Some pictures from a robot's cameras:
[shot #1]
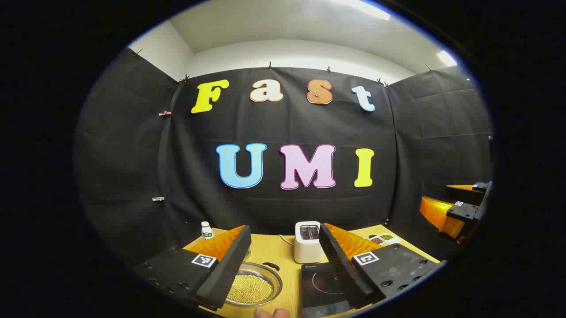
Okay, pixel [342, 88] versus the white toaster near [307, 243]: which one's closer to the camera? white toaster near [307, 243]
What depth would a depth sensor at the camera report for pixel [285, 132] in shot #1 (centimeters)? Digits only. 85.6
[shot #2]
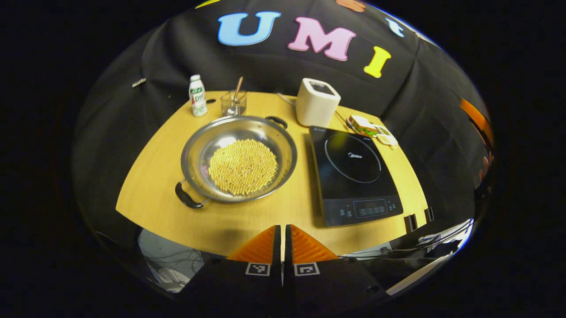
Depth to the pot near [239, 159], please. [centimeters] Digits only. 34.7
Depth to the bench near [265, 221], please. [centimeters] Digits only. 26.5
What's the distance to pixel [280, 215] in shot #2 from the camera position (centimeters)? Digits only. 27.8
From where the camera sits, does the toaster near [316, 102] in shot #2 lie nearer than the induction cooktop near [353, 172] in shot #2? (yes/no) No.
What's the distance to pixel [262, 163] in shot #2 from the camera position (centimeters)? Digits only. 35.0
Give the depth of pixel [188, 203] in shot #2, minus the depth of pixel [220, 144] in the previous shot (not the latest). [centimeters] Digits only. -62.8
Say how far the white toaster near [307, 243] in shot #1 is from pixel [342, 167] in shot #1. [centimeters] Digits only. 58.8
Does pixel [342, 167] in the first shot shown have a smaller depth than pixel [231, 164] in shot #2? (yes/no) No.
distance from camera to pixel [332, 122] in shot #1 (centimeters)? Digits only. 86.3
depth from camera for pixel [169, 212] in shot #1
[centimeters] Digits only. 74.7
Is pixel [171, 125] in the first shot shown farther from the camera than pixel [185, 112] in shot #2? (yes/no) Yes.
